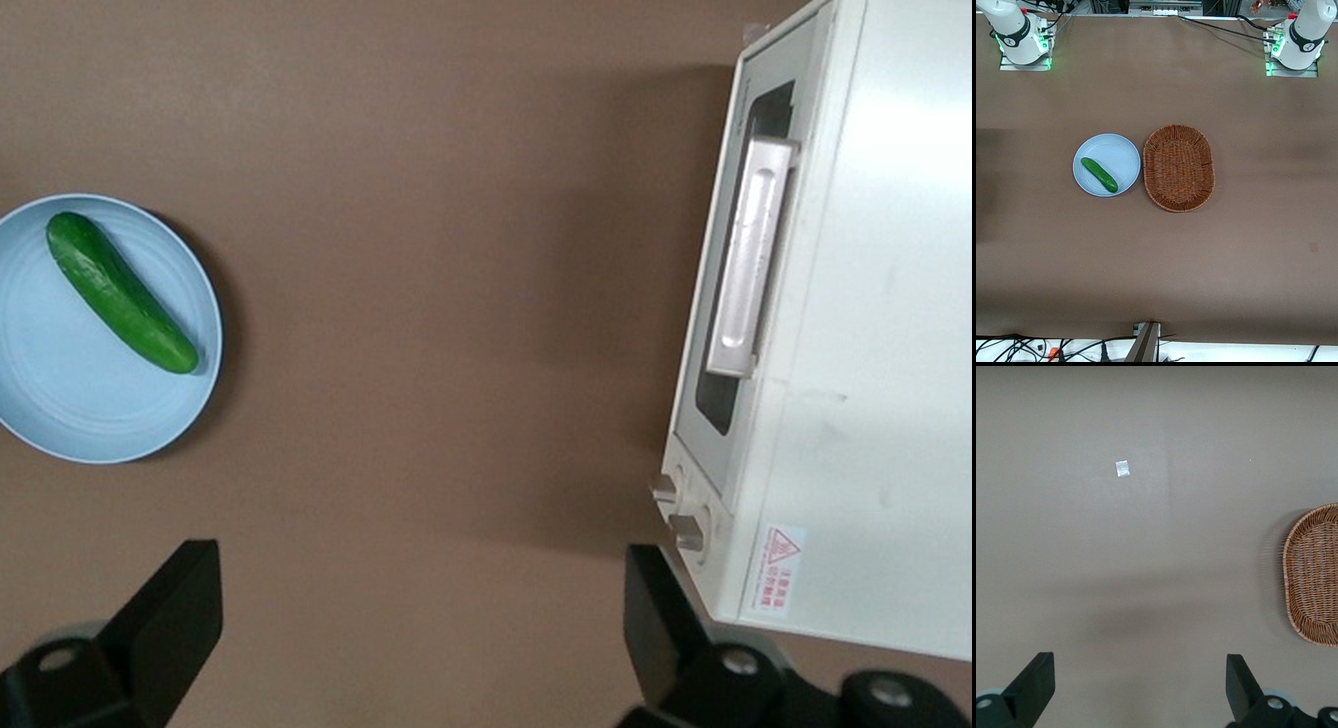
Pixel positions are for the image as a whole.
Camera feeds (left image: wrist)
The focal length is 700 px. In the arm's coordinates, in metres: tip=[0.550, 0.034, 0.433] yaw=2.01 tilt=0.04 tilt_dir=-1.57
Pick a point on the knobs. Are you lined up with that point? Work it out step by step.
Knobs: at (688, 537)
Where the gripper would land: (490, 312)
Offset right in the picture ≈ 0.126 m
Offset up in the picture ≈ -0.127 m
Picture right, in the arm's axes = (cos(yaw), sin(yaw)) = (cos(2.01), sin(2.01)) = (-0.425, 0.905)
Picture up, in the arm's axes = (-sin(yaw), cos(yaw)) = (-0.905, -0.425)
Move = offset right × picture right + offset up × picture up = 0.126 × (-0.425, 0.905) + (-0.127) × (-0.905, -0.425) = (0.061, 0.168) m
New position = tip + move = (0.550, 0.034) + (0.061, 0.168) = (0.611, 0.202) m
Length of the move = √(0.061² + 0.168²) = 0.179 m
Lined up (within 0.02 m)? 0.179 ≥ 0.02, so no
